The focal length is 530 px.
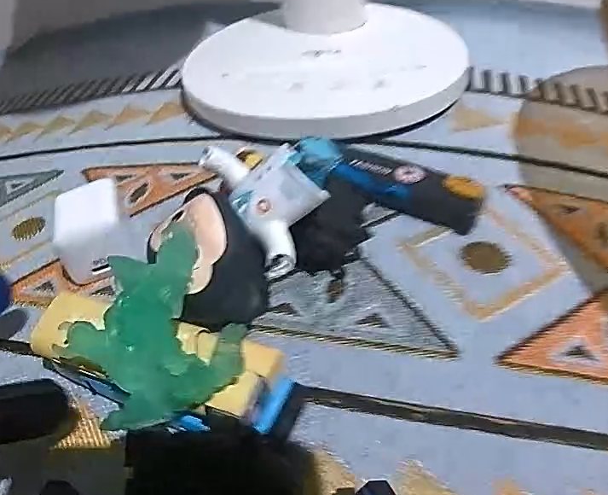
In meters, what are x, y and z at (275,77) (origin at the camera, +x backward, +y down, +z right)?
(-0.259, -0.087, -0.012)

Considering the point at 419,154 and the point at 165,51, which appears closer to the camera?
the point at 419,154

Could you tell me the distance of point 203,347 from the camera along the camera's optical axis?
0.12 m

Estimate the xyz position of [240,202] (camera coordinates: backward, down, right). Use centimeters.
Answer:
(-15.4, -1.3, -1.8)

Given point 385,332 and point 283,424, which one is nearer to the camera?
point 283,424

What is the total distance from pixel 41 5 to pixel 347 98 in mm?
319

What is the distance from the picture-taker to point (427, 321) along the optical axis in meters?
0.17

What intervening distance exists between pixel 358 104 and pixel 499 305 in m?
0.11

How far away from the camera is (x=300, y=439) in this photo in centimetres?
14.0

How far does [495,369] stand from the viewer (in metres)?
0.15

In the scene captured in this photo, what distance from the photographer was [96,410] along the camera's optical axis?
151mm

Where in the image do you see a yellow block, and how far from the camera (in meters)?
[257, 369], 0.130 meters

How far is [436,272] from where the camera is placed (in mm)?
179

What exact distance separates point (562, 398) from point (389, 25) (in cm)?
23.4

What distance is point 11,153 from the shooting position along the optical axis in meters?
0.29

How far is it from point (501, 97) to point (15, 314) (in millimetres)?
256

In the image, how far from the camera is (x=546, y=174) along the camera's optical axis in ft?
0.70

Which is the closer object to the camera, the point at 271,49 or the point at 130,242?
the point at 130,242
